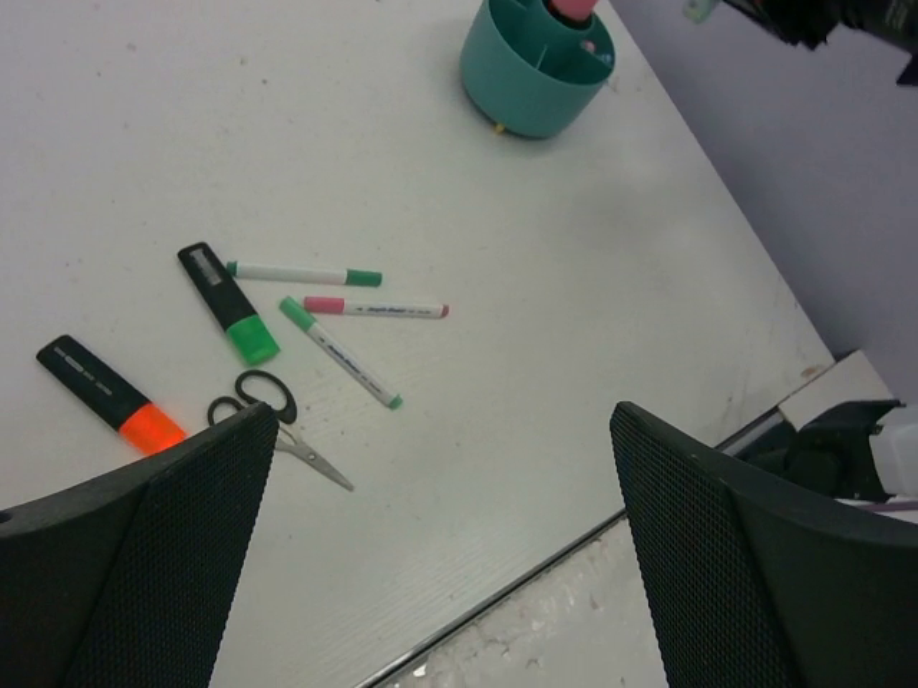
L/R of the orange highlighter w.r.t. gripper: left
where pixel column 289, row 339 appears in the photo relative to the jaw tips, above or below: above
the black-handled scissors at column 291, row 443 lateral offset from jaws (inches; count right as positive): -4.7
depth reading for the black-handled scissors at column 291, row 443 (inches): 15.9
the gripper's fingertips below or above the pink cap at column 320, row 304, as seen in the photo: below
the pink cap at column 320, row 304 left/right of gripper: left
